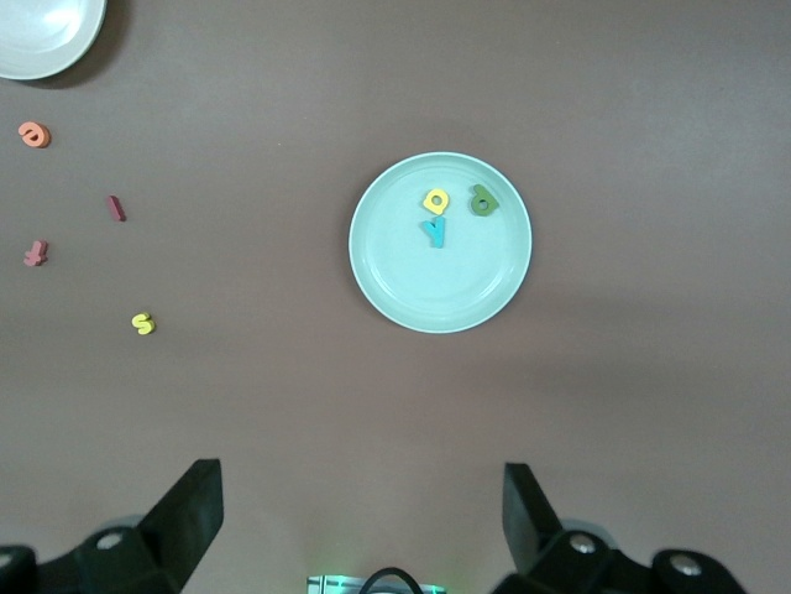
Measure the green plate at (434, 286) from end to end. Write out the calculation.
Actual size ≈ 20.0 cm
Endpoints: (349, 243), (532, 243)
Size in pixels = 532 - 349 = 183 px
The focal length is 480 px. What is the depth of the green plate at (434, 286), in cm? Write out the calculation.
Depth = focal length * actual size / size in pixels = 480 * 20.0 / 183 = 52.5 cm
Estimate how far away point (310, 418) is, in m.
0.608
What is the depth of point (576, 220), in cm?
53.7
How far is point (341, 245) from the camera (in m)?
0.549
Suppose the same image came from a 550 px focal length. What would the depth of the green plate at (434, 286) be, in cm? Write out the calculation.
Depth = focal length * actual size / size in pixels = 550 * 20.0 / 183 = 60.1 cm
